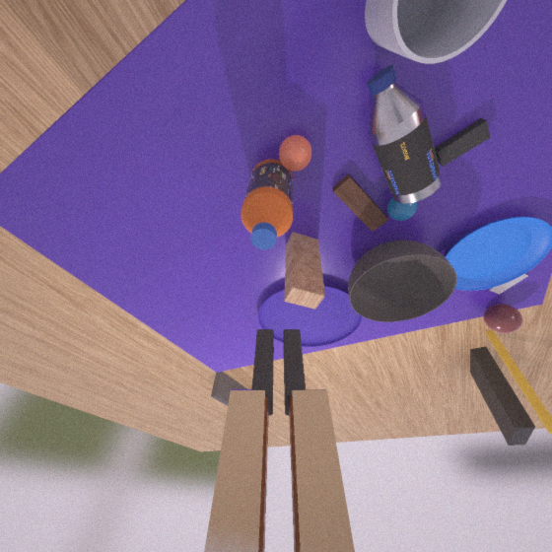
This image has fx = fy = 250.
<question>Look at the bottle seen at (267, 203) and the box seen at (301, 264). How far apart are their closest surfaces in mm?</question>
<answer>70</answer>
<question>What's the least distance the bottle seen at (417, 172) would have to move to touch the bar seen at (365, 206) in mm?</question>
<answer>30</answer>
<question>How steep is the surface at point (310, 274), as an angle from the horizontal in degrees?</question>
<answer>90</answer>
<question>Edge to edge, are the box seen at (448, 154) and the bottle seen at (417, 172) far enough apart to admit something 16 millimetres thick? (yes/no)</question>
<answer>no</answer>
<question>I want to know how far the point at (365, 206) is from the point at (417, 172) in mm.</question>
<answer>98</answer>
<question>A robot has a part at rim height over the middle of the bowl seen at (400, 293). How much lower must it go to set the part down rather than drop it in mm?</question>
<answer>80</answer>
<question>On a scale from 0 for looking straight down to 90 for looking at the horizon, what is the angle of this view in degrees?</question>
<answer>44</answer>
